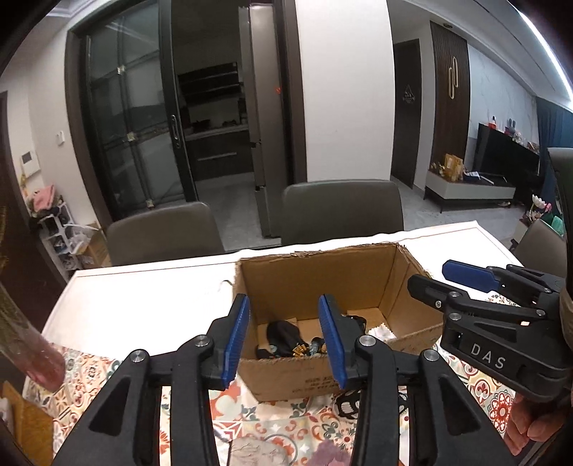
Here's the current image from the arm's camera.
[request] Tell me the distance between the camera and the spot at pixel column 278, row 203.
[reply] 1.61 m
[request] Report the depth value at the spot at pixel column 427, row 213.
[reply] 2.04 m
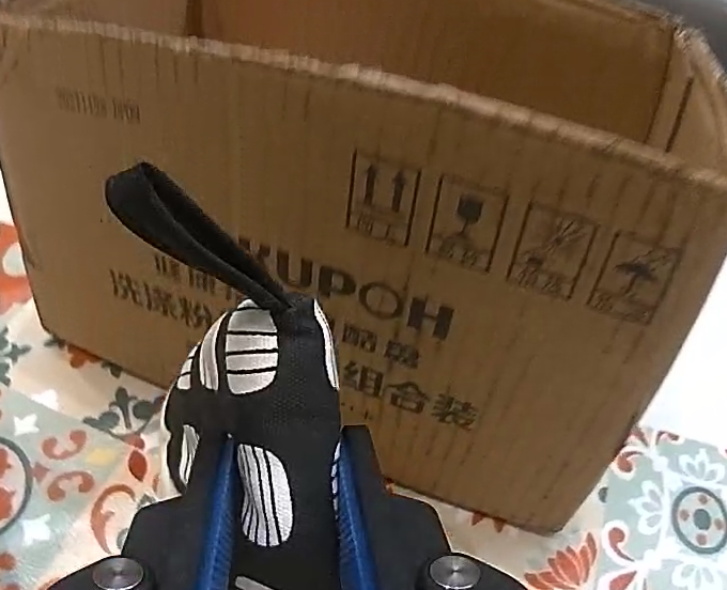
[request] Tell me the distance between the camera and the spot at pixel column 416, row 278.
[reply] 0.17 m
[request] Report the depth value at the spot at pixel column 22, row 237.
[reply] 0.23 m
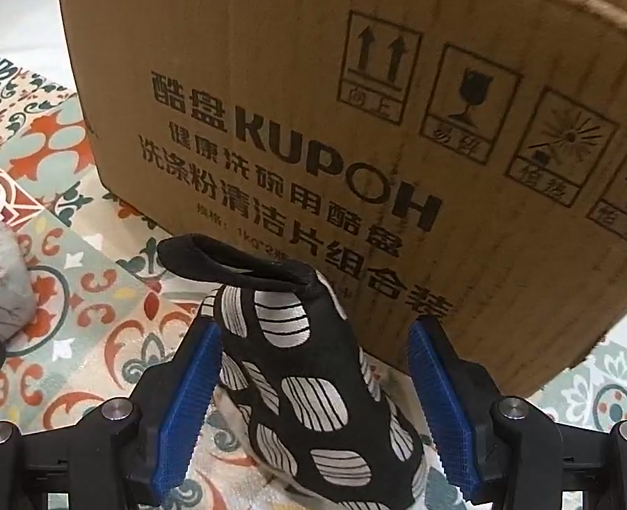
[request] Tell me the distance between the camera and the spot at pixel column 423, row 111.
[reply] 0.09 m
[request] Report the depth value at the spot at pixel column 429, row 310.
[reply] 0.13 m
